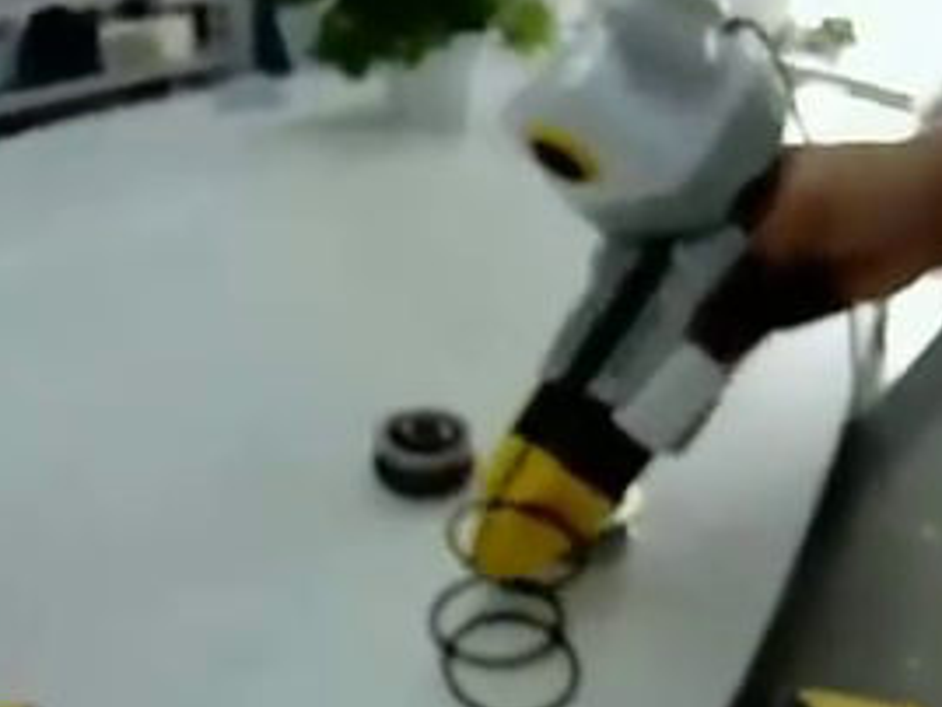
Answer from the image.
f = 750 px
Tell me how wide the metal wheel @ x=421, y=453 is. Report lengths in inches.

1.5 inches.

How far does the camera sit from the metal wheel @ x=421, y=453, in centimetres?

29.7 centimetres.

